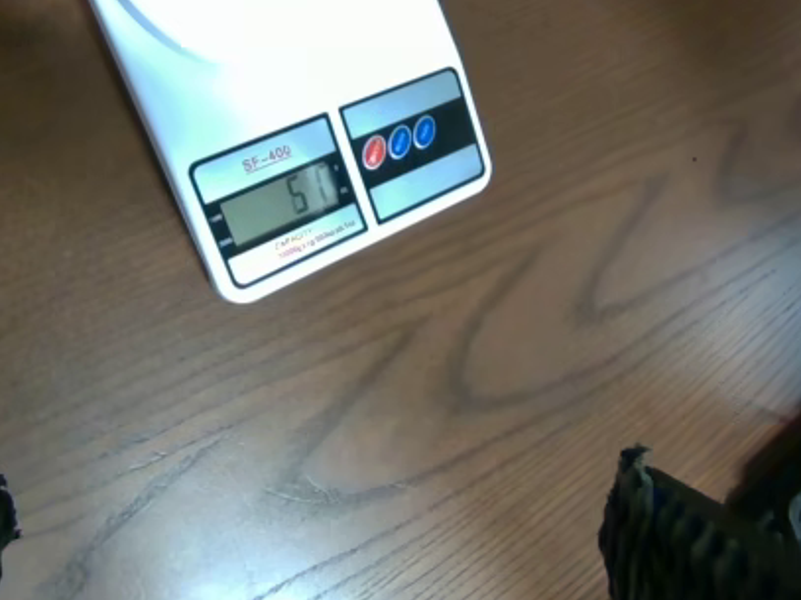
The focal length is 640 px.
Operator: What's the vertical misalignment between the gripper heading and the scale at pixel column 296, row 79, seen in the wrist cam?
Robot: 2.8 cm up.
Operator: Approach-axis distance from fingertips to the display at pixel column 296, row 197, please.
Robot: 19.1 cm.
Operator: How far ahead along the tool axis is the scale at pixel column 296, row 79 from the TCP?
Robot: 21.0 cm.
